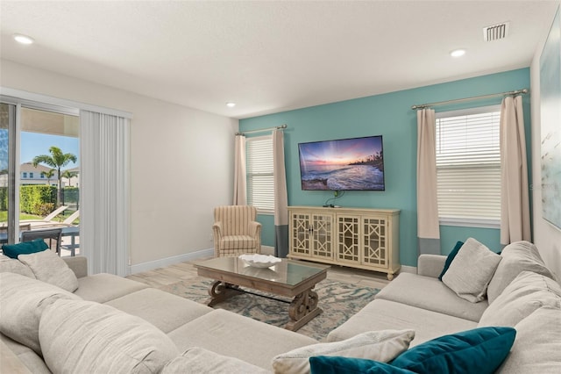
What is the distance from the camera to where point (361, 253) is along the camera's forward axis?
4109 millimetres

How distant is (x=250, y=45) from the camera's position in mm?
2834

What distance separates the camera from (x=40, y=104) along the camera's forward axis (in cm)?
345

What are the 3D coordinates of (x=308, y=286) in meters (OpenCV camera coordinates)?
(0.25, 0.86, 2.63)

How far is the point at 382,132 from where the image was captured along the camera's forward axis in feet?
14.2

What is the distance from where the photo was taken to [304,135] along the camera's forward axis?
508cm

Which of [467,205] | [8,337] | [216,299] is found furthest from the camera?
[467,205]

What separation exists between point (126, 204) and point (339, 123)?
3318 millimetres

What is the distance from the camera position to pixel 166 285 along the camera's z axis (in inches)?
146

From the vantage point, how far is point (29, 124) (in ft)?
11.5

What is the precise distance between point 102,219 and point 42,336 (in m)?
3.27

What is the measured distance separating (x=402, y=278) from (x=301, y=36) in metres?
2.27

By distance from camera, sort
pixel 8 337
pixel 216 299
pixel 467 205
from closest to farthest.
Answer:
1. pixel 8 337
2. pixel 216 299
3. pixel 467 205

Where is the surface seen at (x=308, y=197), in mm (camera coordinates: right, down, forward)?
(475, 168, 5055)

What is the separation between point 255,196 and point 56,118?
3.24 meters

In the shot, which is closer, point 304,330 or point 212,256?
point 304,330

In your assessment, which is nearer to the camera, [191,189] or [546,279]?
[546,279]

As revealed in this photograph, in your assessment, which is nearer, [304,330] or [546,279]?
[546,279]

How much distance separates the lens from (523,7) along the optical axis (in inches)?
88.7

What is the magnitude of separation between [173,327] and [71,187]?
2.98 m

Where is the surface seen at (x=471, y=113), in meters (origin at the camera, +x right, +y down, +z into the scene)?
(2.33, -0.89, 3.70)

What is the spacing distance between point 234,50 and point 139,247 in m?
3.04

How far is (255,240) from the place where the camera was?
4.53 metres
